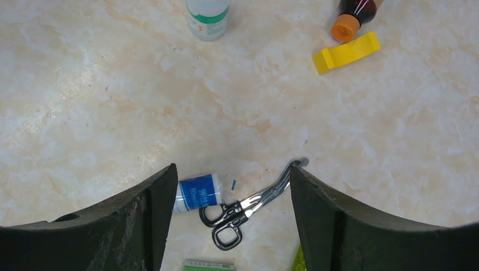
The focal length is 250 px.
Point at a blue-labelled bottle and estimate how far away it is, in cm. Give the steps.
Location: (197, 191)
Endpoints: (193, 177), (199, 208)
Apparent span = sqrt((199 - 193)^2 + (208 - 177)^2) = 32 px
True span: about 3.2 cm
Distance = focal length * true span / apparent span = 250 * 3.2 / 32 = 25.0 cm
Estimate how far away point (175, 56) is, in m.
0.285
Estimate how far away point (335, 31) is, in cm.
29.6
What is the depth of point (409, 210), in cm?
32.0
